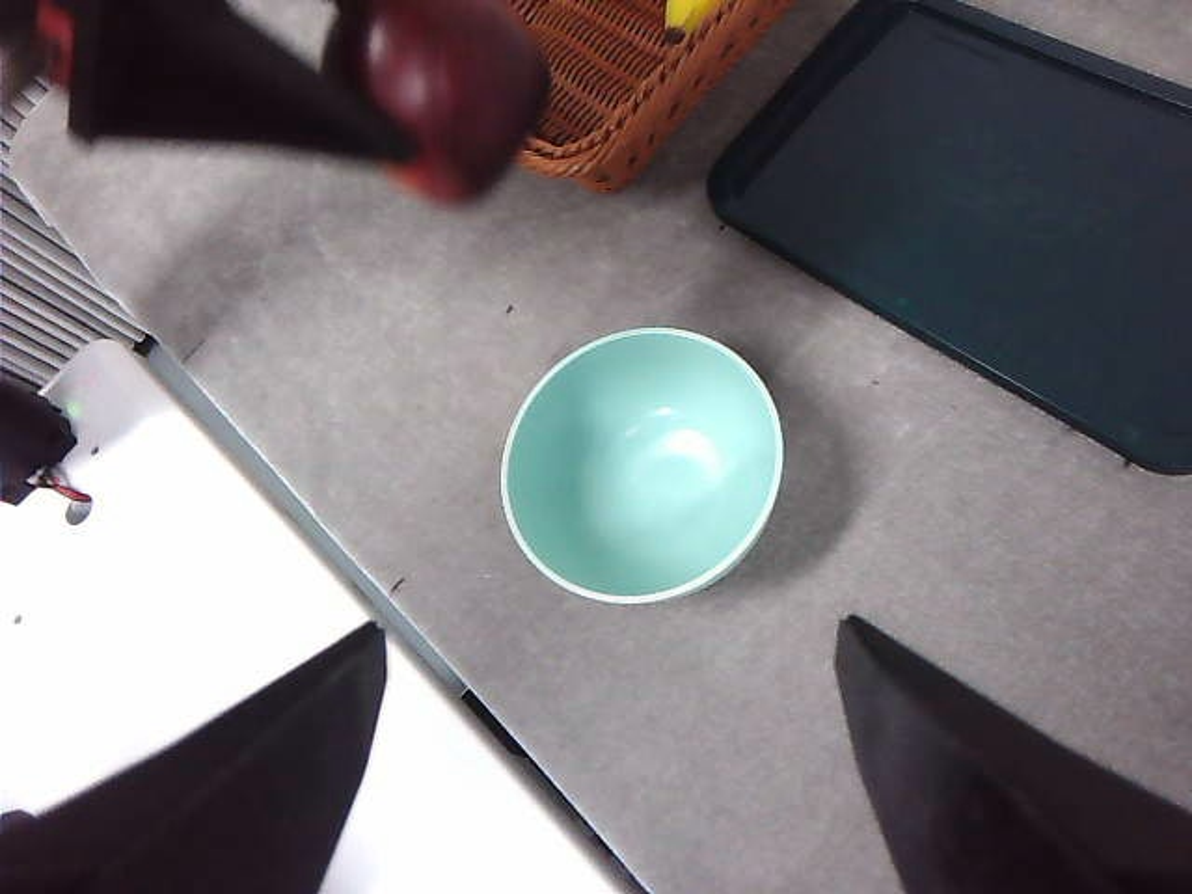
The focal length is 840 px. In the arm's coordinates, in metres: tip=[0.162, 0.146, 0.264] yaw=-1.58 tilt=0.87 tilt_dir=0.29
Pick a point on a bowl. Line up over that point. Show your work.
Bowl: pixel (643, 468)
Spot straight below the gripper: (814, 776)
Error right in the picture: about -0.065 m
Error up in the picture: about 0.135 m
Picture right, in the arm's axes = (cos(yaw), sin(yaw)) = (cos(-1.58), sin(-1.58)) = (-0.009, -1.000)
Picture up, in the arm's axes = (-sin(yaw), cos(yaw)) = (1.000, -0.009)
Move = error right * picture right + error up * picture up = -0.065 * (-0.009, -1.000) + 0.135 * (1.000, -0.009) = (0.136, 0.064) m
New position = tip + move = (0.162, 0.146) + (0.136, 0.064) = (0.298, 0.210) m
Length of the move = sqrt(0.136^2 + 0.064^2) = 0.150 m
Lined up already (within 0.02 m)? 0.150 >= 0.02, so no
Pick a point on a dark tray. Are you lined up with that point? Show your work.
Dark tray: pixel (969, 207)
Spot straight below the gripper: (814, 776)
Error right in the picture: about 0.097 m
Error up in the picture: about 0.247 m
Picture right, in the arm's axes = (cos(yaw), sin(yaw)) = (cos(-1.58), sin(-1.58)) = (-0.009, -1.000)
Picture up, in the arm's axes = (-sin(yaw), cos(yaw)) = (1.000, -0.009)
Move = error right * picture right + error up * picture up = 0.097 * (-0.009, -1.000) + 0.247 * (1.000, -0.009) = (0.246, -0.099) m
New position = tip + move = (0.162, 0.146) + (0.246, -0.099) = (0.408, 0.047) m
Length of the move = sqrt(0.246^2 + (-0.099)^2) = 0.265 m
Lined up (within 0.02 m)? 0.265 >= 0.02, so no
